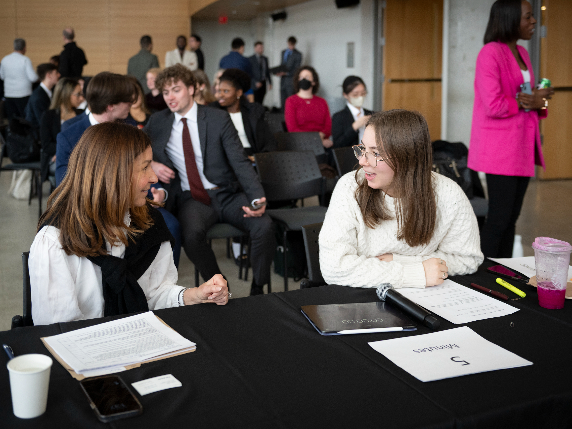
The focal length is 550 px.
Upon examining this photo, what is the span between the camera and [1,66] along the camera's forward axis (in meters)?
8.74

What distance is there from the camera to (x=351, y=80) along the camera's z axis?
4.84 metres

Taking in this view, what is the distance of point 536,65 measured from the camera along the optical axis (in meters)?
6.53

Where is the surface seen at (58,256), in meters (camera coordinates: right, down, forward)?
(-0.62, 0.12, 1.50)

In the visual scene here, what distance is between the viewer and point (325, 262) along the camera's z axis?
5.62ft

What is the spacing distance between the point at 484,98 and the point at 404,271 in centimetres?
168

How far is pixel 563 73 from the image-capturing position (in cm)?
666

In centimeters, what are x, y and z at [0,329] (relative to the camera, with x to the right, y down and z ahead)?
(-148, 60, 284)

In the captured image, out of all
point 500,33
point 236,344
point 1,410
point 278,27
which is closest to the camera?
point 1,410

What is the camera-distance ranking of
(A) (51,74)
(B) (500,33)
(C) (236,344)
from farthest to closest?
(A) (51,74), (B) (500,33), (C) (236,344)

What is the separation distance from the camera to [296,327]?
1311 mm

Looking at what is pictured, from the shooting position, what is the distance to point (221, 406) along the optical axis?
975 mm

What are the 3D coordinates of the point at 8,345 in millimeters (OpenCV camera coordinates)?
(-608, 286, 1201)

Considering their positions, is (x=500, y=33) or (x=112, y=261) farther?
(x=500, y=33)

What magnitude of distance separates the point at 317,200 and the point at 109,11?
363 inches

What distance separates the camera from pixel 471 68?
7065 millimetres

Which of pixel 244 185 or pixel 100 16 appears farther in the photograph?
pixel 100 16

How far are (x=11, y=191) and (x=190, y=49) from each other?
5643 mm

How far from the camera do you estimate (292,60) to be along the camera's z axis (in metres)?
10.8

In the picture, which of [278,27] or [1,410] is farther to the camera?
[278,27]

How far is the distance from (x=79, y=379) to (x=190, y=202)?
227 centimetres

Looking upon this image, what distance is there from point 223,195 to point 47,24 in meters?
11.5

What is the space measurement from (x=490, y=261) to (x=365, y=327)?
781mm
